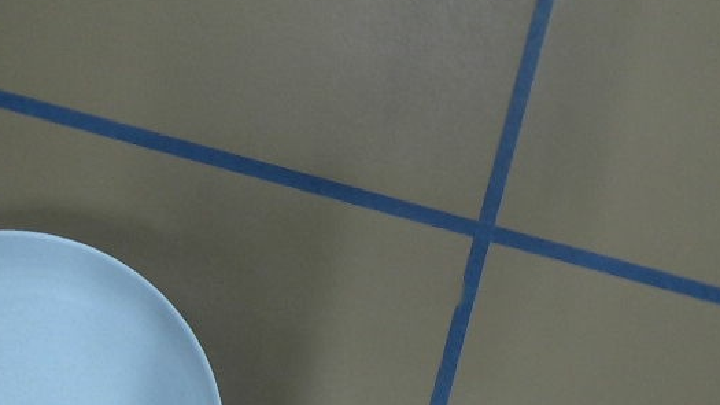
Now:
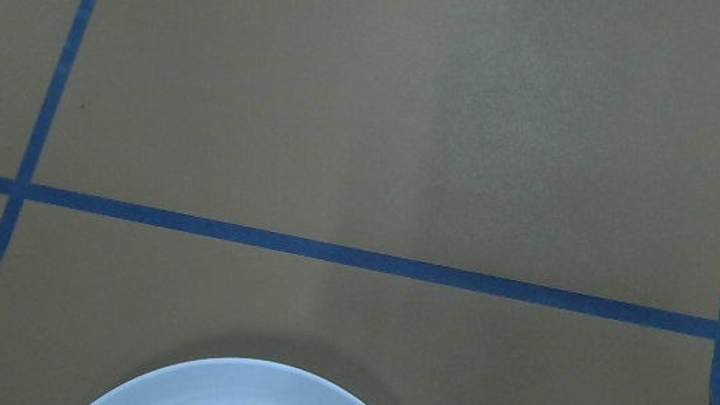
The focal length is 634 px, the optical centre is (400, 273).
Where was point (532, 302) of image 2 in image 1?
[318, 195]
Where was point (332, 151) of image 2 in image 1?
[134, 34]
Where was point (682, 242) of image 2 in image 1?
[457, 148]
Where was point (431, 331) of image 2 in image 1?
[223, 217]
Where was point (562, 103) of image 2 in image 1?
[363, 4]
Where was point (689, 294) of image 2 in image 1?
[457, 195]
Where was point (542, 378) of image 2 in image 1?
[321, 263]
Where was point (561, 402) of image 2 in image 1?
[336, 285]
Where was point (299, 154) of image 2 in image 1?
[100, 34]
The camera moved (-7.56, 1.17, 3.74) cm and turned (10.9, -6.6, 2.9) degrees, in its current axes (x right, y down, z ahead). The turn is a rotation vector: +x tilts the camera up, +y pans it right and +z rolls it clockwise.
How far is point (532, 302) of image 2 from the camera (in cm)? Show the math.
Match in image 1: (318, 195)
Lens distortion: small
Corrected for the turn = (318, 195) rotated by (-10.9, 6.6, -2.9) degrees = (391, 319)
Disparity in x = 391 − 532 = -141 px
Pixels from centre = 391 − 400 = -9 px
Depth = (focal length × move right − pixels from centre × move ahead) / disparity = (634 × (-7.56) − (-9) × 3.74) / (-141) = (-4793.04 − (-33.66)) / (-141) = -4759.38 / (-141) = 33.8 cm
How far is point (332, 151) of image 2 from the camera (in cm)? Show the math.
Match in image 1: (134, 34)
Lens distortion: small
Corrected for the turn = (134, 34) rotated by (-10.9, 6.6, -2.9) degrees = (219, 181)
Disparity in x = 219 − 332 = -113 px
Pixels from centre = 219 − 400 = -181 px
Depth = (focal length × move right − pixels from centre × move ahead) / disparity = (634 × (-7.56) − (-181) × 3.74) / (-113) = (-4793.04 − (-676.94)) / (-113) = -4116.1 / (-113) = 36.4 cm
